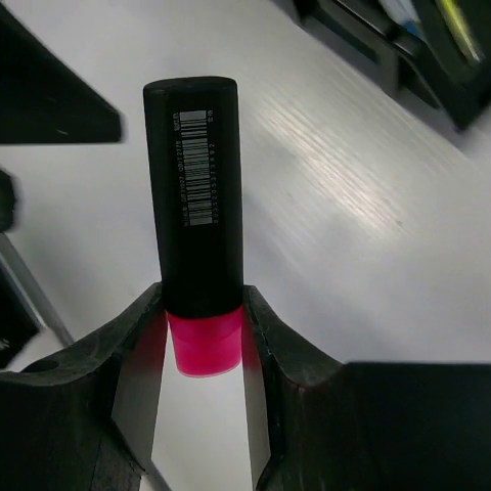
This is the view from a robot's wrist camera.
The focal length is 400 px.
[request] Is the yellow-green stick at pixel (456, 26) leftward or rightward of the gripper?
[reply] Right.
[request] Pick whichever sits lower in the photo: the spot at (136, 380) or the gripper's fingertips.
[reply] The spot at (136, 380).
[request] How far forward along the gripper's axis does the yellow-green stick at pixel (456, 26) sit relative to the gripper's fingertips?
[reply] ~7.3 inches.
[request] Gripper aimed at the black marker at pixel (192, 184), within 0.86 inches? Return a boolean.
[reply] False
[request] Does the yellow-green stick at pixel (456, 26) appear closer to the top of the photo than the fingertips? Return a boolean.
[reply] True.
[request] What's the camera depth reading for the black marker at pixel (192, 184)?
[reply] ~4.6 inches.
